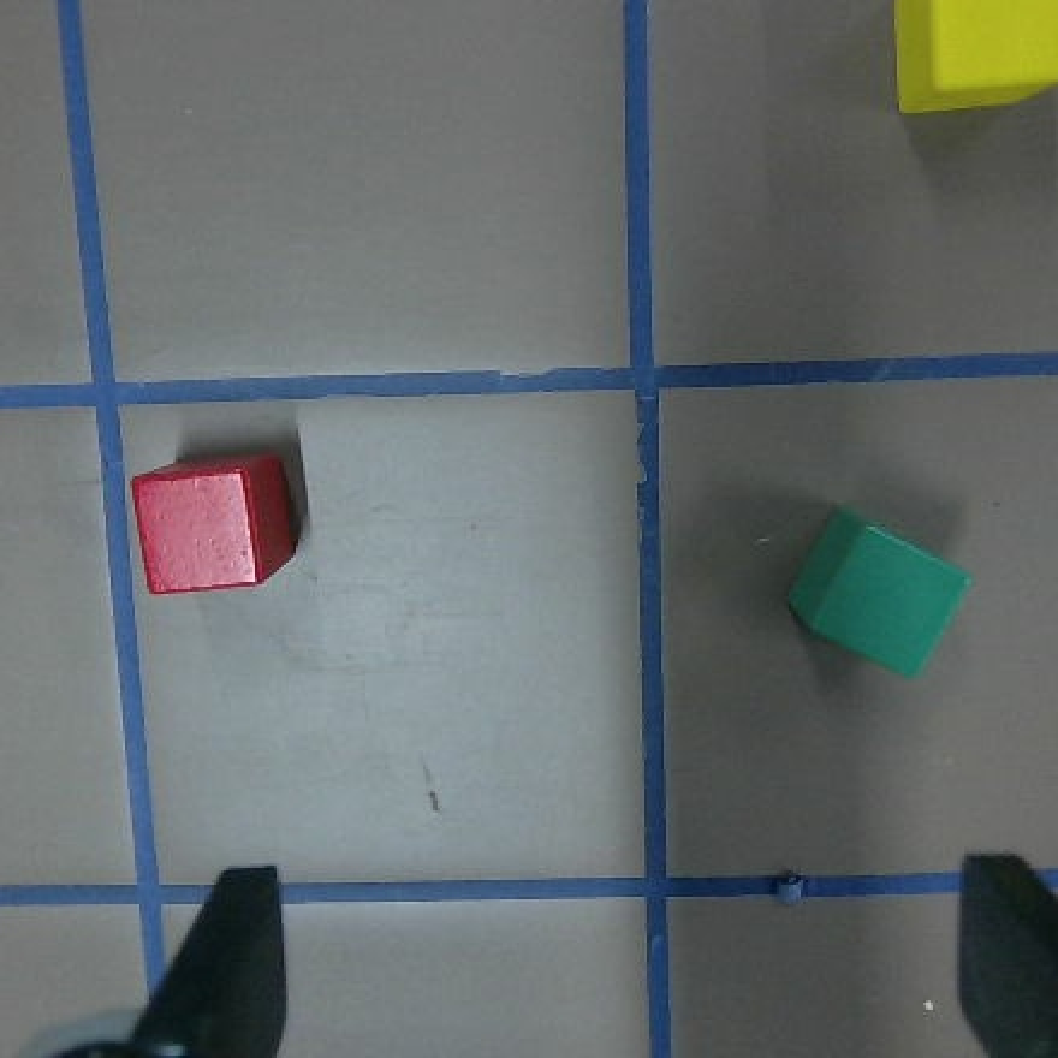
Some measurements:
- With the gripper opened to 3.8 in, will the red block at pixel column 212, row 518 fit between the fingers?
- Yes.
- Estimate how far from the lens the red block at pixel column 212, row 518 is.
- Approx. 43.5 cm.
